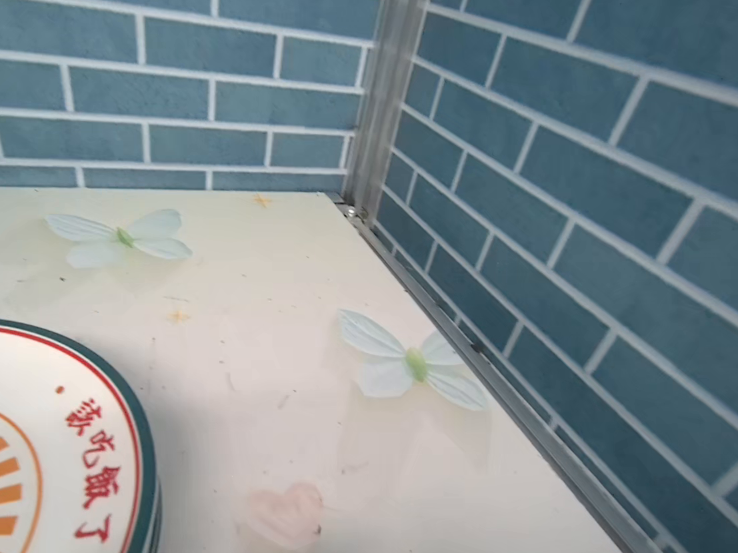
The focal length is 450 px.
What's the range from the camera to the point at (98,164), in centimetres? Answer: 41.8 centimetres.
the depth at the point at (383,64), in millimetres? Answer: 490 millimetres.
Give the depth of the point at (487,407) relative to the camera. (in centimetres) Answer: 28.9 centimetres.
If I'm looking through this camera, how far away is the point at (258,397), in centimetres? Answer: 24.5 centimetres.
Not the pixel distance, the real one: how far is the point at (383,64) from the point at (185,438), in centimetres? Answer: 40.4 centimetres.
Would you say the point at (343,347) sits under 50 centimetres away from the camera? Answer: Yes.
